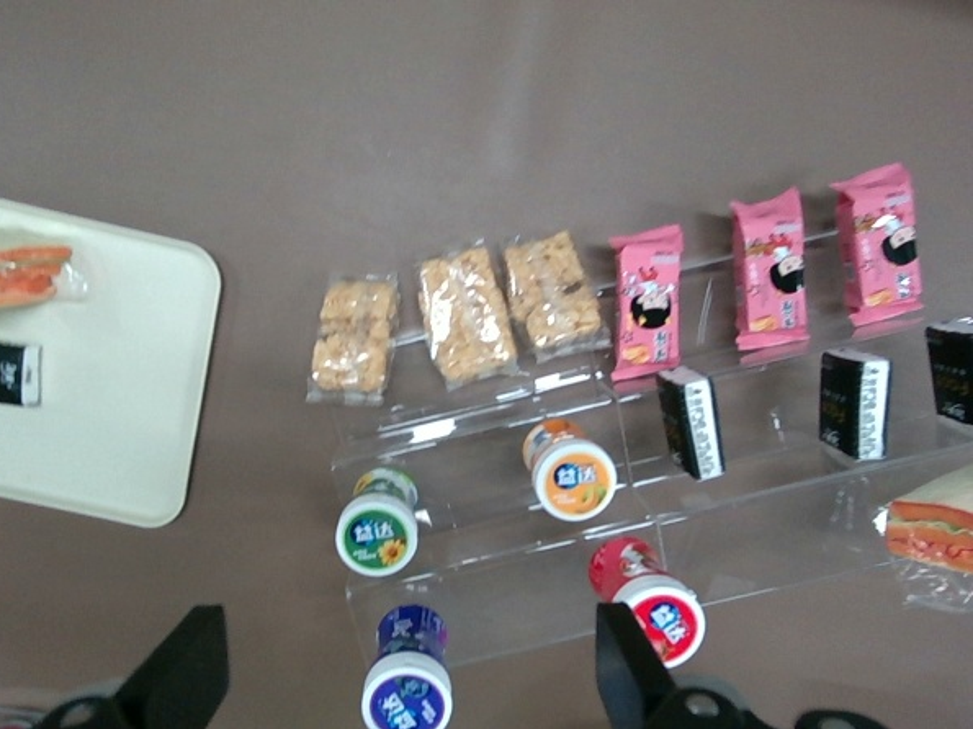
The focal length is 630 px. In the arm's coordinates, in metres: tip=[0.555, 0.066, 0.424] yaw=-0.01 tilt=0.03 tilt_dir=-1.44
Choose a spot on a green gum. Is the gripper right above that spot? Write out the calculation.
Green gum: at (376, 532)
Going straight down, the gripper lands at: (446, 386)
Error right in the image: about -0.047 m
Error up in the image: about -0.080 m
Image right, in the arm's axes = (cos(yaw), sin(yaw)) = (cos(-0.01), sin(-0.01)) = (1.000, -0.010)
Image up, in the arm's axes = (-sin(yaw), cos(yaw)) = (0.010, 1.000)
Move = error right * image right + error up * image up = -0.047 * (1.000, -0.010) + (-0.080) * (0.010, 1.000) = (-0.048, -0.080) m
Target = tip + move = (0.555, 0.066) + (-0.048, -0.080) = (0.507, -0.014) m
Length of the move = sqrt((-0.048)^2 + (-0.080)^2) = 0.093 m
Lined up (within 0.02 m)? 0.093 >= 0.02, so no
